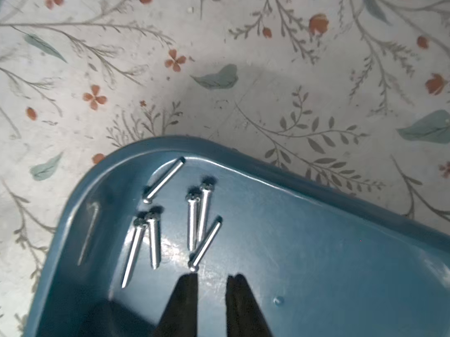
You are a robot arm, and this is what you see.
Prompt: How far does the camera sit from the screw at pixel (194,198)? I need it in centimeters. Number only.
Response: 17.1

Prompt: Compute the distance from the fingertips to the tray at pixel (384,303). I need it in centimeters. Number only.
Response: 14.5

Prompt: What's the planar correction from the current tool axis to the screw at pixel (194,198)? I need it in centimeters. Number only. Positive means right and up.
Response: [-1.4, -2.3]

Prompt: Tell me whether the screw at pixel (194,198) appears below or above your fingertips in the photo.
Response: above

